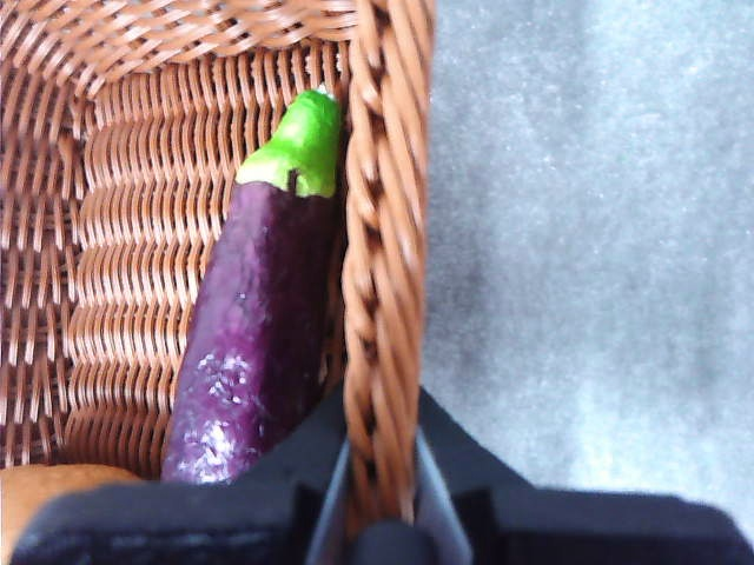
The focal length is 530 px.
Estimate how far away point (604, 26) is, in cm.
14.3
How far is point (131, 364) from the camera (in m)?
0.192
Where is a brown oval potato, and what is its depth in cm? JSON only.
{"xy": [30, 485], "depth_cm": 16.9}
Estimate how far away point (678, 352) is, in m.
0.136
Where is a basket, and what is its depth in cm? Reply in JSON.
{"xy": [137, 102], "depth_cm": 20.0}
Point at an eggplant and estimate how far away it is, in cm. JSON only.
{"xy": [250, 367], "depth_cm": 12.8}
